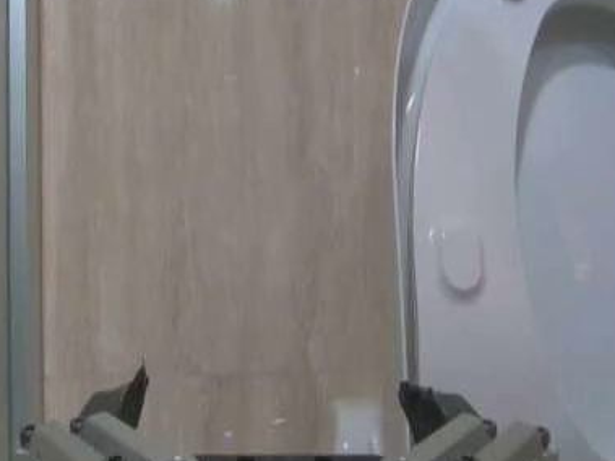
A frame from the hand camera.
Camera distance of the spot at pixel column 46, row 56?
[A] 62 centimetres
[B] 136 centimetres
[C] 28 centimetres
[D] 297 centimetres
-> A
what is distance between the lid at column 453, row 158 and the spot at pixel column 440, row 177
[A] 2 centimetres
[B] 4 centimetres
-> A
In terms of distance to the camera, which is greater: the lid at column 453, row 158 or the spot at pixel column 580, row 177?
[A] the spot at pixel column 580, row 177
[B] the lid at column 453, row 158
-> A
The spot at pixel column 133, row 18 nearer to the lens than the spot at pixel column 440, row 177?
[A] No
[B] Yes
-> A
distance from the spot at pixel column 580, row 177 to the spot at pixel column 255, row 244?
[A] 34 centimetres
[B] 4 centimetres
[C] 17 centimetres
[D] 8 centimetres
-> A
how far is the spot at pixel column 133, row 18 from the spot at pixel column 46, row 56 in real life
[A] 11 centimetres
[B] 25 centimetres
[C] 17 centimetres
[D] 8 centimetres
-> A
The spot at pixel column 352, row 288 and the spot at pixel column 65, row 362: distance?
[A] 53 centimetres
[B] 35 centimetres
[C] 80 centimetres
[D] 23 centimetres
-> B
